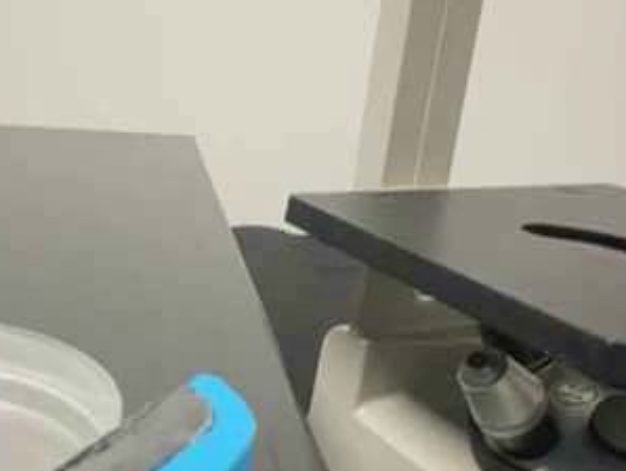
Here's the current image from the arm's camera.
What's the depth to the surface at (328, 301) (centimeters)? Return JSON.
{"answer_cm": 92.4}
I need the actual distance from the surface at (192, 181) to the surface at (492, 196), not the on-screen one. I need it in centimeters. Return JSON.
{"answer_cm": 17.4}
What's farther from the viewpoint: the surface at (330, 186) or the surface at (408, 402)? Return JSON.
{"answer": "surface at (330, 186)"}
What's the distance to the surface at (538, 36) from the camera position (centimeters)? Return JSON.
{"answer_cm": 124.4}
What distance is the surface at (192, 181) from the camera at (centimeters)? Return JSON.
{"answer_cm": 51.5}
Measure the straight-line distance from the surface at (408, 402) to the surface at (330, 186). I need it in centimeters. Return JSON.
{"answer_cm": 86.9}
